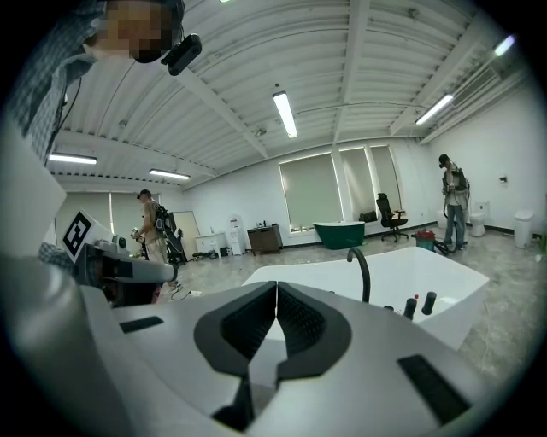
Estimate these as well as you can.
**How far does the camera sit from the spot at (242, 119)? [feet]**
7.3 feet, roughly.

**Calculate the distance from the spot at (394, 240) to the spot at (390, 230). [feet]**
It comes to 2.2 feet.

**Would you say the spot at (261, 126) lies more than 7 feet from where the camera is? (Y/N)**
Y.

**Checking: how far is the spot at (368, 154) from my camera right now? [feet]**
10.8 feet, roughly.

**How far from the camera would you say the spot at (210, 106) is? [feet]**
4.8 feet, roughly.

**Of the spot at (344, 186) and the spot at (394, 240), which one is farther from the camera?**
The spot at (344, 186) is deeper.

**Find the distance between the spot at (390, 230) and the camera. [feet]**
10.1 feet, roughly.

